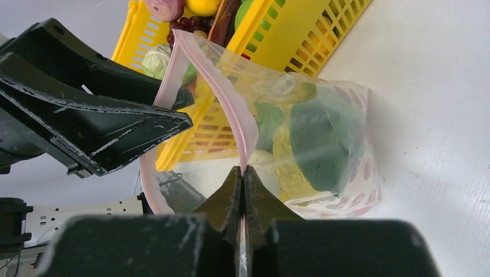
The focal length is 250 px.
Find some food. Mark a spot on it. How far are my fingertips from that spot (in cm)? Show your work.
Where the fingertips would meet: at (243, 170), depth ≈ 14.9 cm
Food: at (167, 11), depth ≈ 44.1 cm
Forward = object depth − fingertip depth = 44.1 − 14.9 = 29.2 cm
Right of the fingertips ≈ -13.7 cm
Down from the fingertips ≈ -24.8 cm
Distance = √(forward² + right² + down²) = √(29.2² + (-13.7)² + (-24.8)²) = 40.7 cm
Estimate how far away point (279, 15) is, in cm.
30.2
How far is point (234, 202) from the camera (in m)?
0.090
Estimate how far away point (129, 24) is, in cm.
48.3
